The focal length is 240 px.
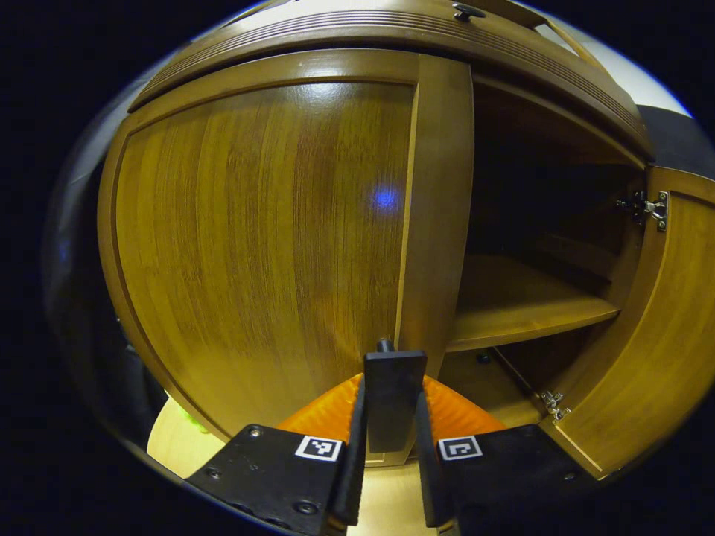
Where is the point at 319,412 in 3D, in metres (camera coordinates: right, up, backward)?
(-0.021, -0.076, -0.092)

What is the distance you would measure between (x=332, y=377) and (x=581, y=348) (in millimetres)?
386

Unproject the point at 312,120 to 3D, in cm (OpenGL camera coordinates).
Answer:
(-2.4, 7.9, -9.2)

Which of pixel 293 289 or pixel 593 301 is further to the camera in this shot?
pixel 593 301

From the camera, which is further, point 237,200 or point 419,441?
point 237,200

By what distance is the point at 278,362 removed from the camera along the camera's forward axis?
0.485 ft

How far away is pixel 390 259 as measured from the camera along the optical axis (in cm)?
12.0

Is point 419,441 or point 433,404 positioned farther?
point 433,404

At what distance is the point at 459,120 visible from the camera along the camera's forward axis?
8.9 centimetres

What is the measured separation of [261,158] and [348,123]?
4.5 centimetres

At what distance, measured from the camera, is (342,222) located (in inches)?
4.43

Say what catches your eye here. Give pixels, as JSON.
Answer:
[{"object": "wooden shoe cabinet", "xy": [438, 44]}, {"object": "inner shelf", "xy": [519, 313]}]

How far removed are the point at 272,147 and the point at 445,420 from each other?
0.540ft

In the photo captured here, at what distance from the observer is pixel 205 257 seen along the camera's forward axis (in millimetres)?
118

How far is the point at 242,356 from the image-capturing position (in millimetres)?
148

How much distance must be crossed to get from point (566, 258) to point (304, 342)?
0.41 meters

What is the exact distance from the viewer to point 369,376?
0.369 ft

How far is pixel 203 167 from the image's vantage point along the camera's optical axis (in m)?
0.10
